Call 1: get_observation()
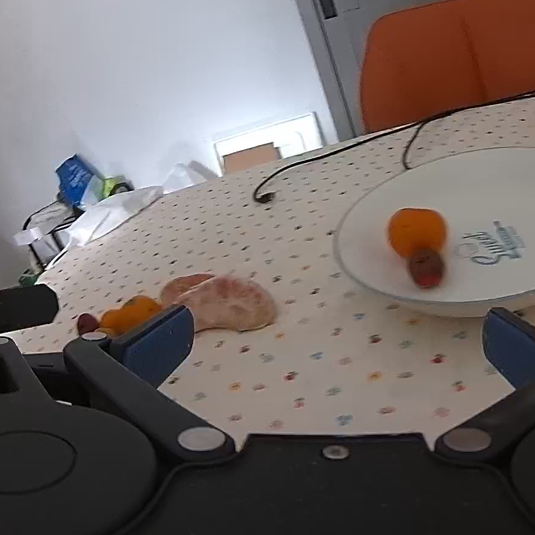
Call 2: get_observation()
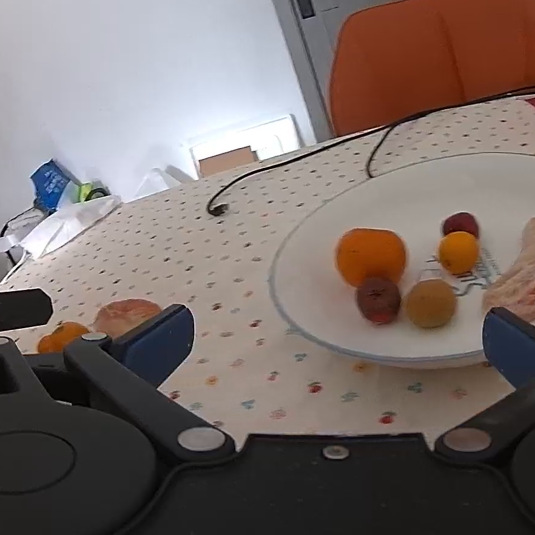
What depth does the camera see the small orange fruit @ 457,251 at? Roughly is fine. 257 mm.
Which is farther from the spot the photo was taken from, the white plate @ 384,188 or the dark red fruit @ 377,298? The white plate.
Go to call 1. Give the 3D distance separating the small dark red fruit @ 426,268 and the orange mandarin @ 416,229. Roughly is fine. 32 mm.
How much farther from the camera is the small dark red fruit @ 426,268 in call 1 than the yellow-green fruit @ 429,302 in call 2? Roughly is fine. 64 mm.
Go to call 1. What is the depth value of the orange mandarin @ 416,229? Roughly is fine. 309 mm.
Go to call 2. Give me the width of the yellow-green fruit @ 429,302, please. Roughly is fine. 28 mm.
